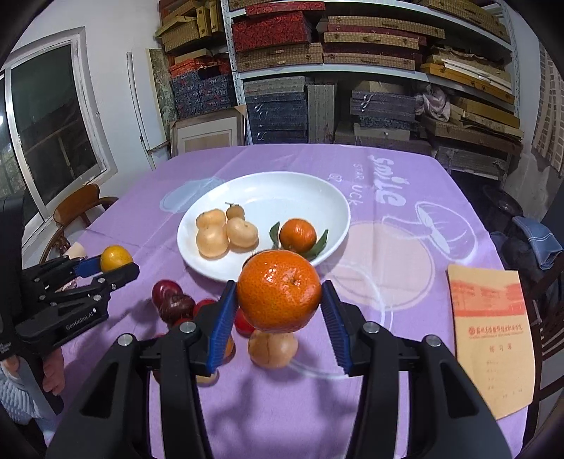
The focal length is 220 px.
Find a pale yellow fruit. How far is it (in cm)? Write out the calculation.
Position in the image: (241, 233)
Endpoints: (226, 226), (257, 241)
Size in pixels = sqrt((257 - 226)^2 + (241 - 226)^2) = 34 px
Physical size: about 4.6 cm
Depth = focal length * physical size / size in pixels = 220 * 4.6 / 34 = 29.8 cm
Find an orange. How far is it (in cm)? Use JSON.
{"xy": [279, 287], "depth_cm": 10.9}
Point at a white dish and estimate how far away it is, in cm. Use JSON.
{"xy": [271, 198], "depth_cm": 39.8}
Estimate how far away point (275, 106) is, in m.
1.217
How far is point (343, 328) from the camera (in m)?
0.080
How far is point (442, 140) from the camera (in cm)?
90.7
